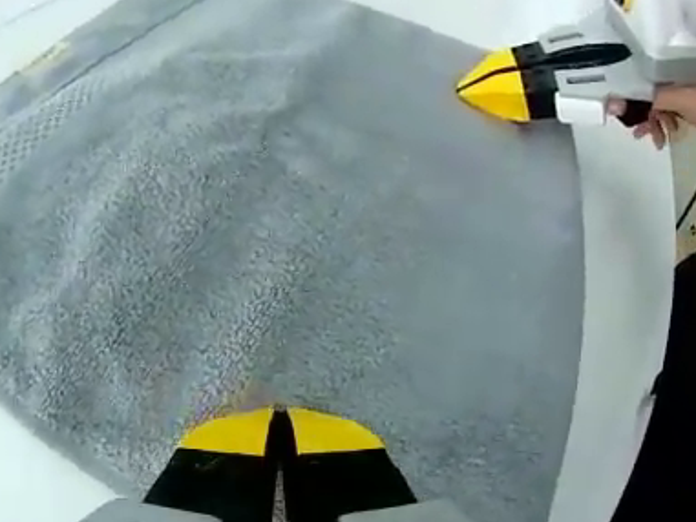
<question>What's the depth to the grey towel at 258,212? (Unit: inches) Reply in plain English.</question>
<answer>From the viewpoint of this photo, the grey towel at 258,212 is 5.9 inches away.</answer>
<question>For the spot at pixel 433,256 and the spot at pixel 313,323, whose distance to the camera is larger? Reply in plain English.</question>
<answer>Of the spot at pixel 433,256 and the spot at pixel 313,323, the more remote from the camera is the spot at pixel 433,256.</answer>
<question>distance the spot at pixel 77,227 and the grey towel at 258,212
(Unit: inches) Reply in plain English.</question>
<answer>The actual distance between the spot at pixel 77,227 and the grey towel at 258,212 is close to 3.0 inches.</answer>
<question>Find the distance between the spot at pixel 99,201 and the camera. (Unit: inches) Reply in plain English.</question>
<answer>Seen from the camera, the spot at pixel 99,201 lies at a depth of 5.3 inches.</answer>
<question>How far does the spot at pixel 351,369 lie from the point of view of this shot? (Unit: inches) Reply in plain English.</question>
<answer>From where the picture was taken, the spot at pixel 351,369 is about 5.1 inches away.</answer>
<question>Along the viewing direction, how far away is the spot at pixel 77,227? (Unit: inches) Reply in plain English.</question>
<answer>The spot at pixel 77,227 has a depth from the camera of 5.0 inches.</answer>
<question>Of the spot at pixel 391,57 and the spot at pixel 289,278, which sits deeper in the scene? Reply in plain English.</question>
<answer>Between the spot at pixel 391,57 and the spot at pixel 289,278, the greater distance from the camera belongs to the spot at pixel 391,57.</answer>
